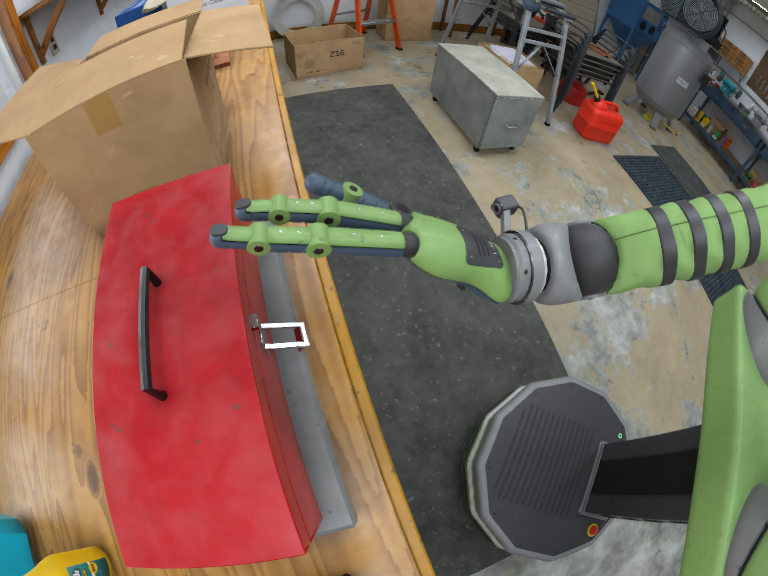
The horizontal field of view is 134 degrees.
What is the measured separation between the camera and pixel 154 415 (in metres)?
0.210

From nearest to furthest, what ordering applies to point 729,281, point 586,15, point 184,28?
point 184,28
point 729,281
point 586,15

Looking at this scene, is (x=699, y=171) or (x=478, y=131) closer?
(x=478, y=131)

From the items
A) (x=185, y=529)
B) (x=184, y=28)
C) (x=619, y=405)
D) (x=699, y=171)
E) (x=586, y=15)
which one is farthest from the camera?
(x=699, y=171)

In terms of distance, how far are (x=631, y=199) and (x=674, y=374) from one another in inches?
50.73

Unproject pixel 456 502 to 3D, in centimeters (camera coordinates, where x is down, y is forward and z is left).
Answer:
(76.0, 97.8, -25.7)

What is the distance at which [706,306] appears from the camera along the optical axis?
1.500m

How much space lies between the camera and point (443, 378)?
3.922 ft

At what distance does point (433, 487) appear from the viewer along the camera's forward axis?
3.287 feet

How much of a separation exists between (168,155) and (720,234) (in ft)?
2.383

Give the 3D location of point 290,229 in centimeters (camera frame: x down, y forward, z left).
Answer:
(-3.5, 18.9, 5.6)

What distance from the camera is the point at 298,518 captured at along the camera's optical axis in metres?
0.203

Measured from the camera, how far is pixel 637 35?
9.013ft

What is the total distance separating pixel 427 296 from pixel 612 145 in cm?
236.6

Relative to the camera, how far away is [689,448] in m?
0.480

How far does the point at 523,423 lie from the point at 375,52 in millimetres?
3077

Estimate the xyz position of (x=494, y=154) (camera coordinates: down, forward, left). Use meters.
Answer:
(-0.833, 1.863, -0.689)

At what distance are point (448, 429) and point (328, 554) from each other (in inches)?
34.48

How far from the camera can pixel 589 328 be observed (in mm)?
1350

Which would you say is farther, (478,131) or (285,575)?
(478,131)

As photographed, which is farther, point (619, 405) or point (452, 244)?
point (619, 405)

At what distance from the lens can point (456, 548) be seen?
89.2 centimetres

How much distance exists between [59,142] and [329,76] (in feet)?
7.808
